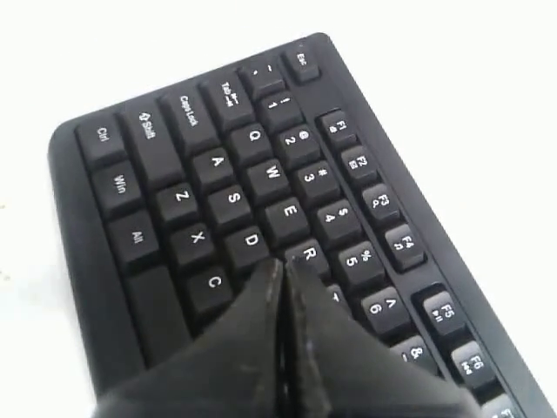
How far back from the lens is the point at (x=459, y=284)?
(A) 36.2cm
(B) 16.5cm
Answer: (B) 16.5cm
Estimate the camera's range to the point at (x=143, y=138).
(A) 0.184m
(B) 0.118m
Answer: (A) 0.184m
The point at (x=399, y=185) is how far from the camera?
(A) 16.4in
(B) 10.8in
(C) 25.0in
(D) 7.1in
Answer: (D) 7.1in
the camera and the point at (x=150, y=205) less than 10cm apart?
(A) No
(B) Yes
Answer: (A) No
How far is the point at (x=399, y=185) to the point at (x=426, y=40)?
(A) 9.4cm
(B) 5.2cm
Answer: (A) 9.4cm
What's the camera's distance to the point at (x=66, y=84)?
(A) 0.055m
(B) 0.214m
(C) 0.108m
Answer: (B) 0.214m
